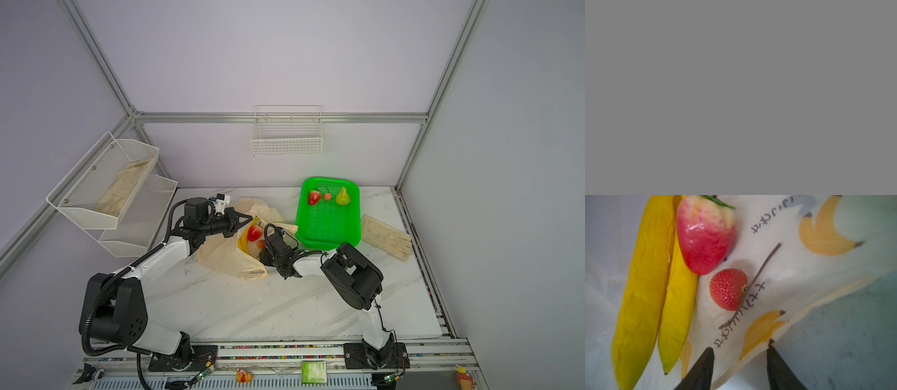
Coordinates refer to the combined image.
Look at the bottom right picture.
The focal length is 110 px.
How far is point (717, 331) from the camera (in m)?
0.125
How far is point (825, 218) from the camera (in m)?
0.086
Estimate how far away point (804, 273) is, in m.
0.089
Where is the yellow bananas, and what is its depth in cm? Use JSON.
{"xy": [643, 296], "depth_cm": 11.1}
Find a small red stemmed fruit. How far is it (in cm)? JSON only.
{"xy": [728, 289], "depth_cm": 10.1}
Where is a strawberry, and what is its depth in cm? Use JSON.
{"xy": [705, 237], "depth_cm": 10.1}
